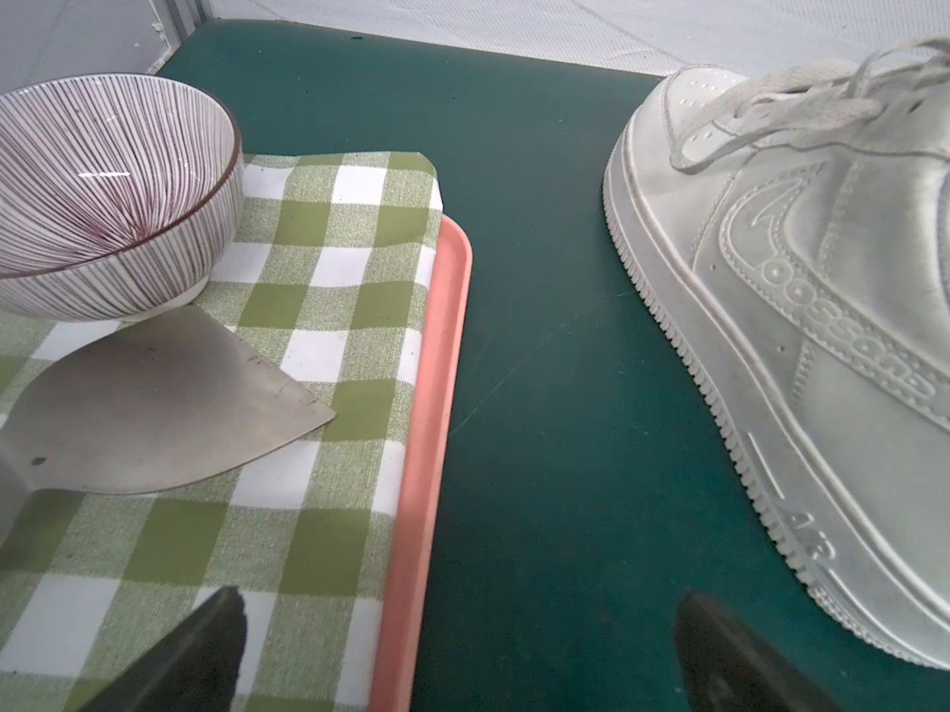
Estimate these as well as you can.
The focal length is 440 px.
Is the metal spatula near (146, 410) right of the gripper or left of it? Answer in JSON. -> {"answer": "left"}
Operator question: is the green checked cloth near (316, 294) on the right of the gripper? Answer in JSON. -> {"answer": false}
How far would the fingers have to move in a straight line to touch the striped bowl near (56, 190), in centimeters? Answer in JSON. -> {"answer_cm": 23}
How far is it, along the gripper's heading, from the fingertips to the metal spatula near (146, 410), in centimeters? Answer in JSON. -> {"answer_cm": 6}
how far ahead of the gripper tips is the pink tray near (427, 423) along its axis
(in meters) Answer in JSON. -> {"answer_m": 0.08}
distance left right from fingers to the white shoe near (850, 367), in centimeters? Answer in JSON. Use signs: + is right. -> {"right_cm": 11}
